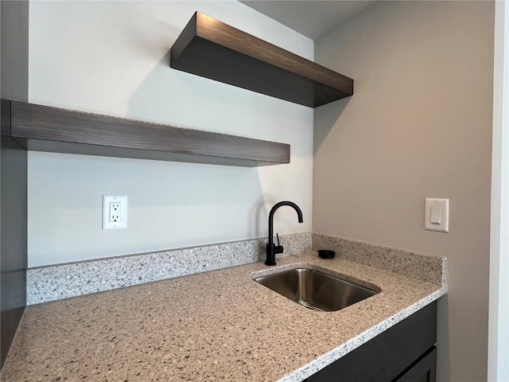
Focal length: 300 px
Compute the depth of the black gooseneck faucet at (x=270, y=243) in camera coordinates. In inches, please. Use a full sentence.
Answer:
Seen from the camera, the black gooseneck faucet at (x=270, y=243) lies at a depth of 42.9 inches.
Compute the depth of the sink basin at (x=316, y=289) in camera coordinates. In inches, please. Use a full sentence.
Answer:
Seen from the camera, the sink basin at (x=316, y=289) lies at a depth of 43.4 inches.
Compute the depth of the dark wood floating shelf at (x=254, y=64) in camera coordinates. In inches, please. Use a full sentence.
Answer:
Seen from the camera, the dark wood floating shelf at (x=254, y=64) lies at a depth of 37.4 inches.
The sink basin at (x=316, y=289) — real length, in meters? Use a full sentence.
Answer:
At its longest, the sink basin at (x=316, y=289) measures roughly 0.443 meters.
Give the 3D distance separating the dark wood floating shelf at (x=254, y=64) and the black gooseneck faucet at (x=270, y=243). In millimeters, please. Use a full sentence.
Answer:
The real-world distance between the dark wood floating shelf at (x=254, y=64) and the black gooseneck faucet at (x=270, y=243) is approximately 607 millimeters.
